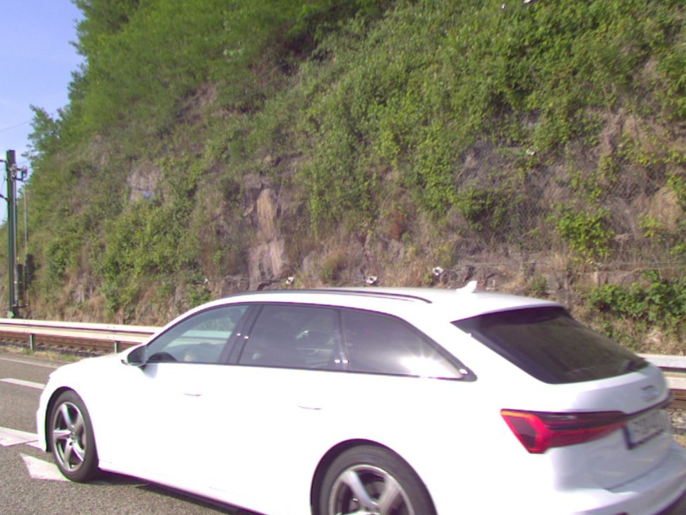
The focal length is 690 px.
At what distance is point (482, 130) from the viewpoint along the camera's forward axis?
16171 millimetres

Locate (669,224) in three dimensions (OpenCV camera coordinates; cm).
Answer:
(628, -60, 1388)

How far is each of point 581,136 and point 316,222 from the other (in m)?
7.27

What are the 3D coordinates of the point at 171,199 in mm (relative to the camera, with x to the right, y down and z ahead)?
(-5944, -1919, 23495)

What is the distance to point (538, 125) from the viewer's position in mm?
15220

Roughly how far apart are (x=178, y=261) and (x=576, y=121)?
485 inches

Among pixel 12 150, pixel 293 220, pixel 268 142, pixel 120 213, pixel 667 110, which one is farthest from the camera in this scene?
pixel 12 150

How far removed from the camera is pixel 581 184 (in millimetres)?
14717

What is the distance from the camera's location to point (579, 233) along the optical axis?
47.6 feet

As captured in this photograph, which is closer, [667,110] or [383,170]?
[667,110]

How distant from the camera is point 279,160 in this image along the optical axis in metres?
20.3

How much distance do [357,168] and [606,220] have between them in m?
6.41

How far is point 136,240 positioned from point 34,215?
43.3 feet

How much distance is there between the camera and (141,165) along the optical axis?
1021 inches

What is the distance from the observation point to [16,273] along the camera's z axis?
2974 cm

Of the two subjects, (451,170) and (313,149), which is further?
(313,149)

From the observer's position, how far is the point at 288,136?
2236 centimetres

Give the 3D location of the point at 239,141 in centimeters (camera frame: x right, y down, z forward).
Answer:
(-331, -357, 2171)

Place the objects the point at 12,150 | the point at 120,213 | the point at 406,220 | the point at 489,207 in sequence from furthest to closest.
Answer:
the point at 12,150
the point at 120,213
the point at 406,220
the point at 489,207

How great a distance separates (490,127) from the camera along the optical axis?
15.9m

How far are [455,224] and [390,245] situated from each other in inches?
85.3

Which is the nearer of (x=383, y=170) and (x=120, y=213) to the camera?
(x=383, y=170)

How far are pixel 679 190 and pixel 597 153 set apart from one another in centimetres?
174
